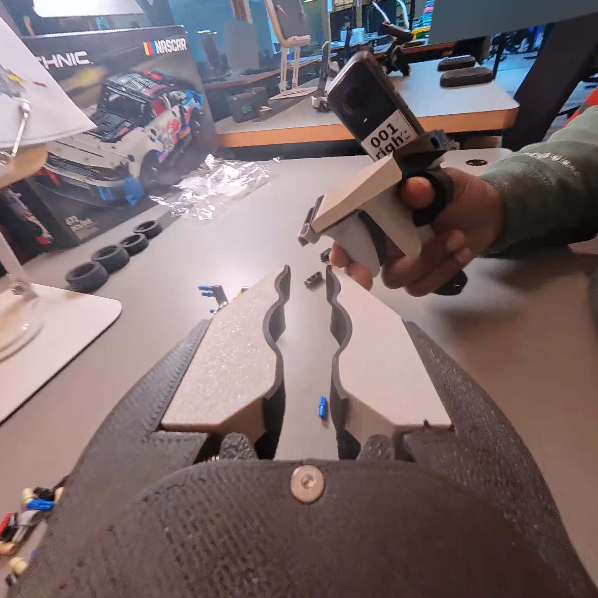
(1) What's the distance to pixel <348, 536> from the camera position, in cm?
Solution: It's roughly 4.4 cm from the lens.
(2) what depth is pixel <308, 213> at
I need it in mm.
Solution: 150 mm, roughly.
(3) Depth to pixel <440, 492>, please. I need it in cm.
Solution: I'd say 4.9 cm.
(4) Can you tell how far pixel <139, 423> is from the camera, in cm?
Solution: Roughly 6.6 cm from the viewpoint.
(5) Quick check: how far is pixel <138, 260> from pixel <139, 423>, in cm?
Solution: Around 41.9 cm, point to point.
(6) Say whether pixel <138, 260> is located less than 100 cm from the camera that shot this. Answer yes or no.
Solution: yes
